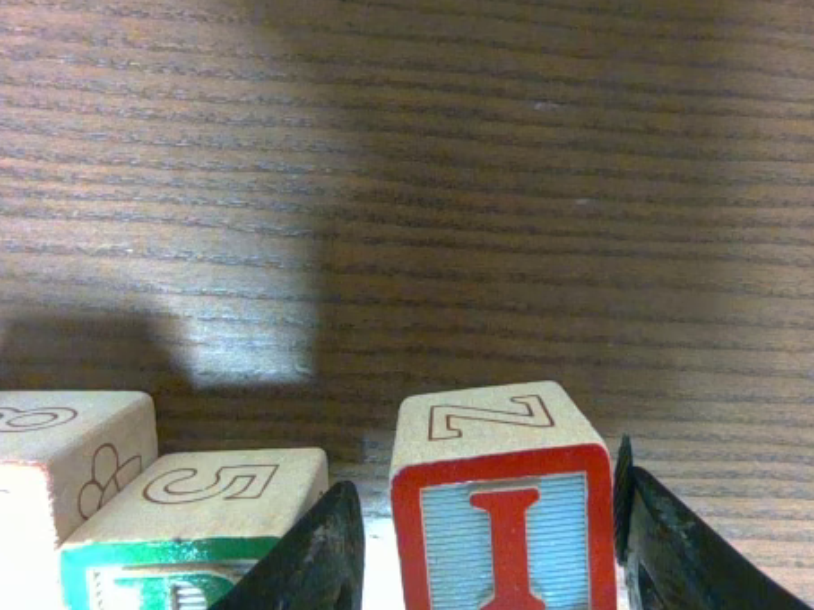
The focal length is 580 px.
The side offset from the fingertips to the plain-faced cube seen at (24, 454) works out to 5.9 cm to the left.
